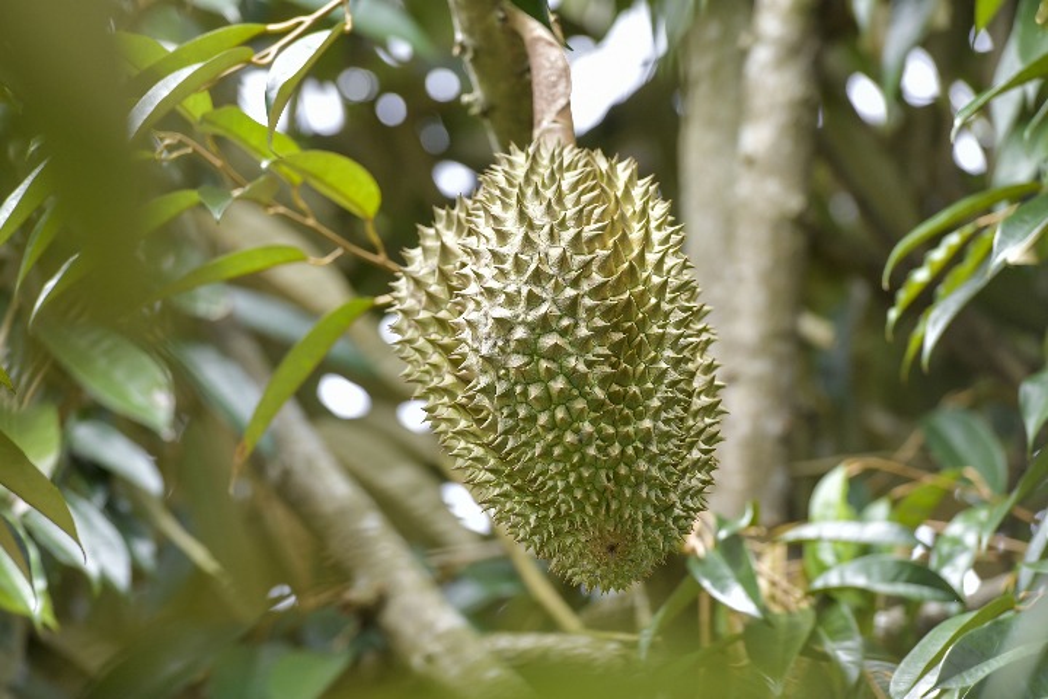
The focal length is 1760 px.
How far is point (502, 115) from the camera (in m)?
1.089
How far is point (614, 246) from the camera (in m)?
0.976
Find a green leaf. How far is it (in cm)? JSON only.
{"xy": [299, 369], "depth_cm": 109.0}
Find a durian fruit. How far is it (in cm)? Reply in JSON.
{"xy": [568, 361], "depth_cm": 94.8}
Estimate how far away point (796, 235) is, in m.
1.439
